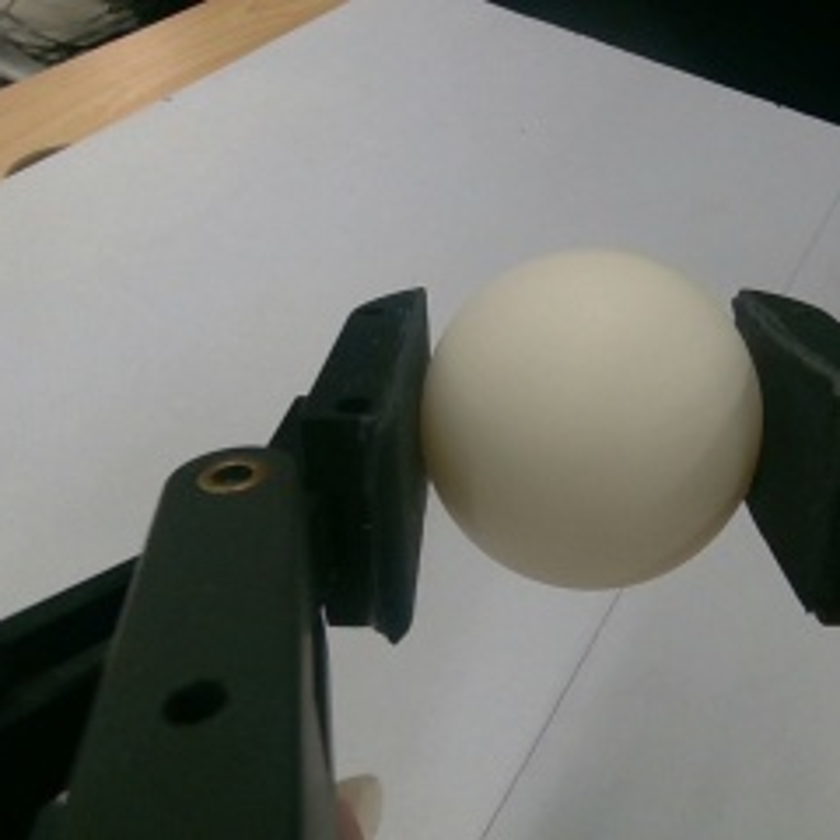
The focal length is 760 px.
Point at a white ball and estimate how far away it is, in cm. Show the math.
Position in the image: (589, 390)
Endpoints: (425, 418), (761, 418)
Apparent span = 761 - 425 = 336 px
Actual span ≈ 4.4 cm
Depth = focal length * actual span / apparent span = 760 * 4.4 / 336 = 10.0 cm
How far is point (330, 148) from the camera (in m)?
0.350
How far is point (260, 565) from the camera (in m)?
0.065
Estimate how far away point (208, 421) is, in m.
0.242
